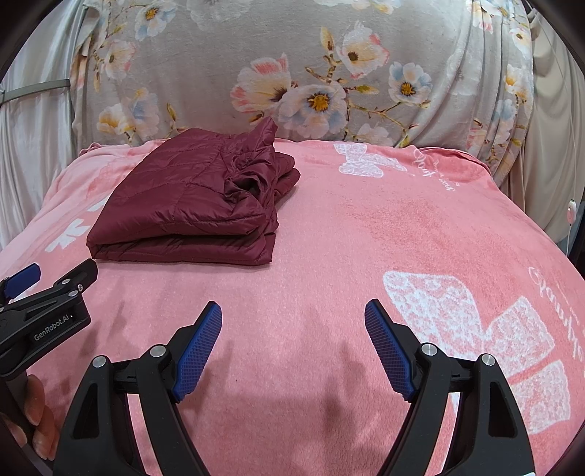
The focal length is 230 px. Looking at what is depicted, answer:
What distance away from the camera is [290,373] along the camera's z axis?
0.450 feet

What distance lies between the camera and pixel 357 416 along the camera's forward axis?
0.359ft

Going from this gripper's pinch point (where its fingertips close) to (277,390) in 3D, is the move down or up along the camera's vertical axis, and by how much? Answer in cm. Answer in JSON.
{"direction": "down", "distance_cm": 5.8}

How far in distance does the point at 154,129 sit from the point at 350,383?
87.1cm

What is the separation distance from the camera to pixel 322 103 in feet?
1.942

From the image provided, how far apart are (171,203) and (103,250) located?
128mm

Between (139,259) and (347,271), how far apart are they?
235 mm

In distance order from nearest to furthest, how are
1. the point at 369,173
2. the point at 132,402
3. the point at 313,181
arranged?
the point at 132,402
the point at 313,181
the point at 369,173

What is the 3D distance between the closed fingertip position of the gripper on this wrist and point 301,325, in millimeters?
50

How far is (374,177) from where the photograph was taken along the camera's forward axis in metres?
0.474

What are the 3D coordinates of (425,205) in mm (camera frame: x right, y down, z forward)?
(245, -74, 369)

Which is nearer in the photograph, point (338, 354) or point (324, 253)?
point (338, 354)

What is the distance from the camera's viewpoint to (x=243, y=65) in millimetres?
474

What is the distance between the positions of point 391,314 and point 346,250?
0.097 m

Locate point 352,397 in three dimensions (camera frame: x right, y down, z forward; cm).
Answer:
(3.8, 9.9, 12.1)

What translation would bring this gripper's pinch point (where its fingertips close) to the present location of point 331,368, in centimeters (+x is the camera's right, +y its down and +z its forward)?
(2.5, 4.9, 1.1)

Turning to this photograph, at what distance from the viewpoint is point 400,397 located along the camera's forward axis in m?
0.116

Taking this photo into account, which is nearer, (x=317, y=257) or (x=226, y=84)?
(x=317, y=257)

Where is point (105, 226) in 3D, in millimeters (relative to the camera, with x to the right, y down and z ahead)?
(-221, -22, 196)

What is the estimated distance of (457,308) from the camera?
0.176 m

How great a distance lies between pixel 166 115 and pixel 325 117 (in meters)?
0.529

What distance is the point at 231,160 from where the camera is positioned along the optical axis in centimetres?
27.6

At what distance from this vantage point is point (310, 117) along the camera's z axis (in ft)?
2.059

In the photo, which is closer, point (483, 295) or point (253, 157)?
point (483, 295)

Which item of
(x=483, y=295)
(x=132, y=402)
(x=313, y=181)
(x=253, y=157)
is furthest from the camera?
(x=313, y=181)

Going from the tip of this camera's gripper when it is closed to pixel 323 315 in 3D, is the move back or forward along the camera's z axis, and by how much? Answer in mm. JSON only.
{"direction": "forward", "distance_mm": 50}

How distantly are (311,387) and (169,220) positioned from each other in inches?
7.42
